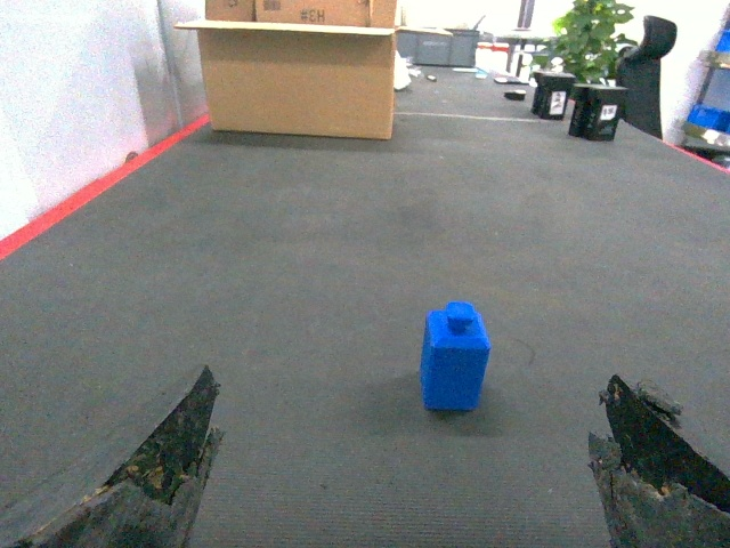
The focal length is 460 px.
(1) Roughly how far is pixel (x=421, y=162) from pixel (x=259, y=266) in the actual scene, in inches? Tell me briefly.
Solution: Going straight from pixel (x=421, y=162) to pixel (x=259, y=266) covers 21.5 in.
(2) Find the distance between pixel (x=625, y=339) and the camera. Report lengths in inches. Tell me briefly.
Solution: From the viewpoint of this photo, pixel (x=625, y=339) is 18.8 in away.
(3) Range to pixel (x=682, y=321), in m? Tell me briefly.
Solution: The distance between the lens and pixel (x=682, y=321) is 0.513 m.
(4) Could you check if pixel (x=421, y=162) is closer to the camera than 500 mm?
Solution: no
